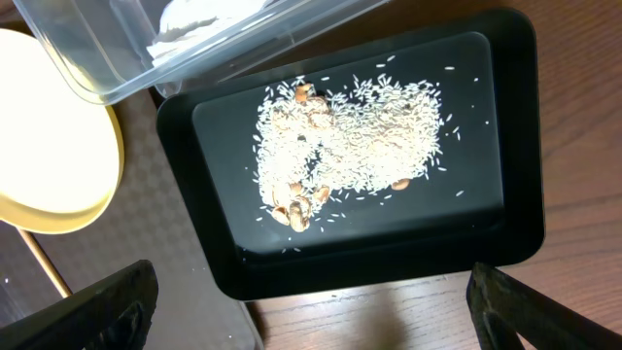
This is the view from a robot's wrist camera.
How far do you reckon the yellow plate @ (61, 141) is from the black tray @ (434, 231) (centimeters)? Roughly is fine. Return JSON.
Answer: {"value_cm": 36}
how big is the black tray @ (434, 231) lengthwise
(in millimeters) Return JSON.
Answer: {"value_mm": 275}
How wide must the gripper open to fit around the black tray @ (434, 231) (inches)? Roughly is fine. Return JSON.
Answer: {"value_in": 8}
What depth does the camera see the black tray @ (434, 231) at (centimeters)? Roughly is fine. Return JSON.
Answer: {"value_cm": 29}
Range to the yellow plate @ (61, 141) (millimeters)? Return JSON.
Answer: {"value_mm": 300}
